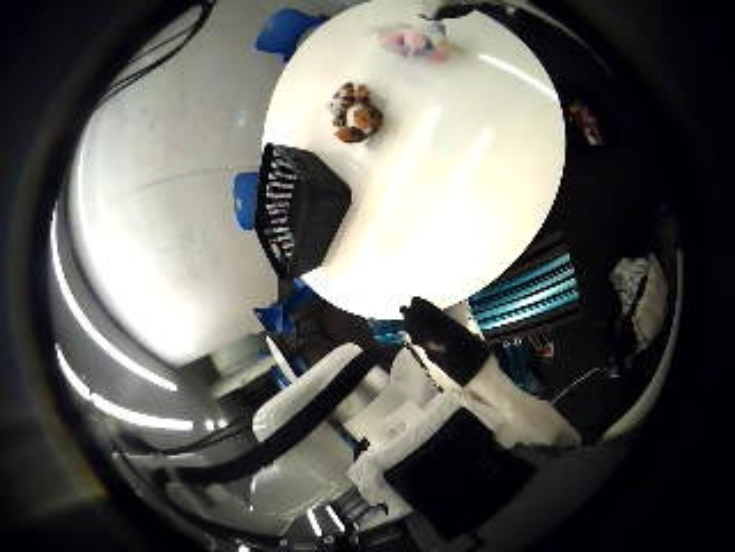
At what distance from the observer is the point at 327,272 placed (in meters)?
0.58

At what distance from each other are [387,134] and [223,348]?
5.40 meters

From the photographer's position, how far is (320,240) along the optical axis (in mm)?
457

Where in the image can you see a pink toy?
[414, 40]

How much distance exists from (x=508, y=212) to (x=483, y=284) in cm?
12.8

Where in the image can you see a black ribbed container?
(302, 208)

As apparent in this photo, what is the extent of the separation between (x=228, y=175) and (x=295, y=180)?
5.726 ft

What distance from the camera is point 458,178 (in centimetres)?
24.4

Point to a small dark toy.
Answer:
(586,120)

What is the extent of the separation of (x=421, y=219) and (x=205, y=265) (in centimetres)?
297.0

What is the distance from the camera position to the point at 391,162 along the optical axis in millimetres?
311

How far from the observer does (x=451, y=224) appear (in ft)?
0.91

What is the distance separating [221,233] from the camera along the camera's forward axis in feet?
6.19

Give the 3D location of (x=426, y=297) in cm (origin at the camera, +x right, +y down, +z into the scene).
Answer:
(13.1, 5.6, 35.8)

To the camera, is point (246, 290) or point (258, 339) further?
point (258, 339)

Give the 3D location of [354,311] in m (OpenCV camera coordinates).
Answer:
(-0.032, 0.126, 0.539)

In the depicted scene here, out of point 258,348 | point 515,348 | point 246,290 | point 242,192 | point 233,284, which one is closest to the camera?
point 515,348

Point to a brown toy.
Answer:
(354, 111)

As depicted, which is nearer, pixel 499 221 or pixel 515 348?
pixel 499 221

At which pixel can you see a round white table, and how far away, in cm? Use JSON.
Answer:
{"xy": [472, 196], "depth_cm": 24.0}

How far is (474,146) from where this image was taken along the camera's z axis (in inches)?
8.12

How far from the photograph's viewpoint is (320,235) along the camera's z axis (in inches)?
17.20
